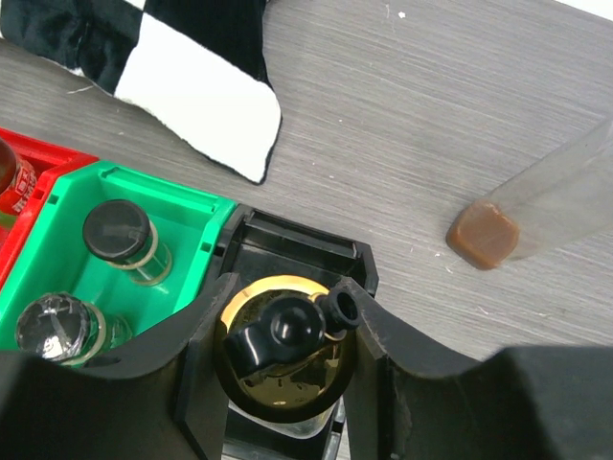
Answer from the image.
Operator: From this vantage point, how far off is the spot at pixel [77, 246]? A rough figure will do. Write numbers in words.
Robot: thirty-two centimetres
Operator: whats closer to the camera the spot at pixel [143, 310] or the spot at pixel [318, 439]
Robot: the spot at pixel [318, 439]
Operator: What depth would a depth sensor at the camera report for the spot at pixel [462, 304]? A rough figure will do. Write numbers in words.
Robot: thirty-nine centimetres
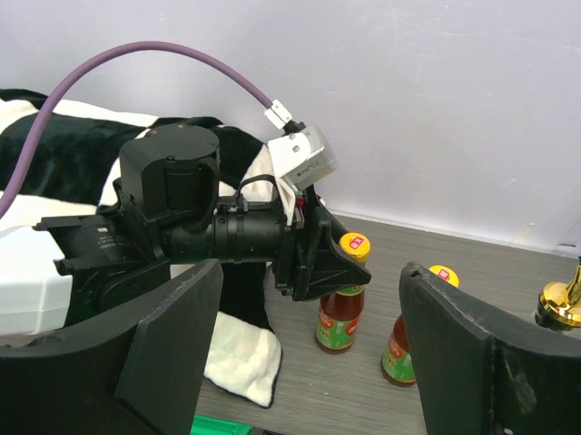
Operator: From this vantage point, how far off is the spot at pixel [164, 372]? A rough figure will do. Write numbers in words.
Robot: ten centimetres
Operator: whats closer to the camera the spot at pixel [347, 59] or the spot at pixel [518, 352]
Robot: the spot at pixel [518, 352]
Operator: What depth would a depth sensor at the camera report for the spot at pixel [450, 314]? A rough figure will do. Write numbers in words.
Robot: nine centimetres
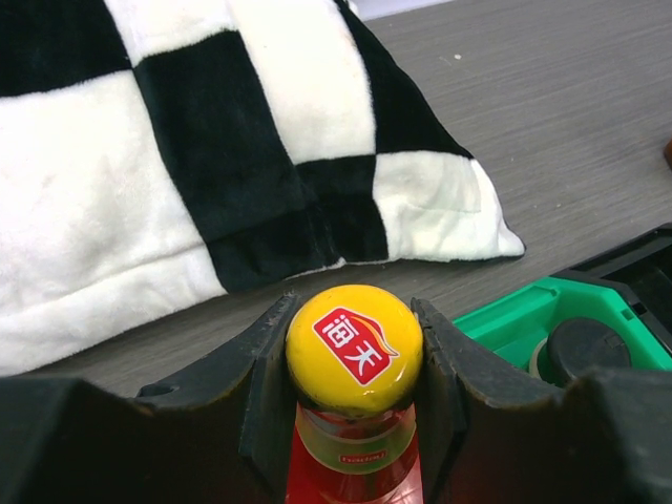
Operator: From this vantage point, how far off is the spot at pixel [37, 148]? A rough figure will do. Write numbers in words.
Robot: twenty-three centimetres
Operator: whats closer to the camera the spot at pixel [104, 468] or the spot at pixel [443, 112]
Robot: the spot at pixel [104, 468]
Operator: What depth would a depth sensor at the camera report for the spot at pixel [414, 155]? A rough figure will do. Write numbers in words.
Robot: twenty-nine centimetres
